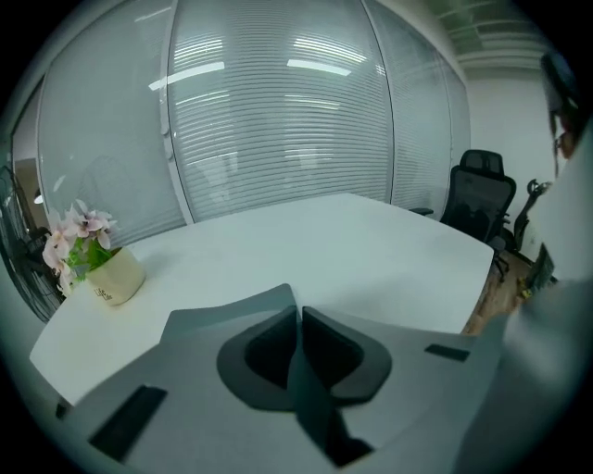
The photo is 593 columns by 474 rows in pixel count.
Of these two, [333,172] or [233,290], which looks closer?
[233,290]

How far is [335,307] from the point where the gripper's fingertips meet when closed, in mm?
62

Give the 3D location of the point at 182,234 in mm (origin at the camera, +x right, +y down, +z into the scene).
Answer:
(-385, -11, 392)

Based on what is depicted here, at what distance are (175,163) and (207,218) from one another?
248 millimetres

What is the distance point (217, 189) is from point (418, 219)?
0.70 m

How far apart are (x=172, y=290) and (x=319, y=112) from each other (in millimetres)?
749

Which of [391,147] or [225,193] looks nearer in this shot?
[225,193]

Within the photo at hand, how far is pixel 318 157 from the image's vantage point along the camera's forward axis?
55.7 centimetres

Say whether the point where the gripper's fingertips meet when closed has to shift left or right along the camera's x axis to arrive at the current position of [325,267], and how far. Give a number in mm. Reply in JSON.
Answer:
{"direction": "right", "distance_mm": 36}

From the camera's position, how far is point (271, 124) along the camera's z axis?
17.63 inches

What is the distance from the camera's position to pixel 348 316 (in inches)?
5.58

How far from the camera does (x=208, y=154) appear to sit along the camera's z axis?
42.2 centimetres

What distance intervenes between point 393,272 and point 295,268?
153 millimetres

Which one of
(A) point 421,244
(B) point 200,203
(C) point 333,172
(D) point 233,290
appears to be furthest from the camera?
(C) point 333,172

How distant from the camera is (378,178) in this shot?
69.4 cm

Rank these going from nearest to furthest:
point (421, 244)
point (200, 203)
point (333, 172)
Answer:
1. point (421, 244)
2. point (200, 203)
3. point (333, 172)

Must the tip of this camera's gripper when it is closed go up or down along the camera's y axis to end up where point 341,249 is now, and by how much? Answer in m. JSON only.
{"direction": "up", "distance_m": 0.032}

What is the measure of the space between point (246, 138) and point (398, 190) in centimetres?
92.2

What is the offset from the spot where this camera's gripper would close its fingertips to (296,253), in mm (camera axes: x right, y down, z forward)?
(-11, -25, 145)

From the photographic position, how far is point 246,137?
0.44 meters

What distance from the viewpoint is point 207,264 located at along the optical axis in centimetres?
24.1

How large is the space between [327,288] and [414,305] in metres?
0.12

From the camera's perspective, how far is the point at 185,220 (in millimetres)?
473

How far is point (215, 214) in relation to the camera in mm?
521

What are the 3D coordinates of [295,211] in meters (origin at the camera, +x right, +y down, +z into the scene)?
(-0.008, -0.089, 0.462)

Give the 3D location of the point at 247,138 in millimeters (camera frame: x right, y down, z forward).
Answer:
(-189, -380, 447)
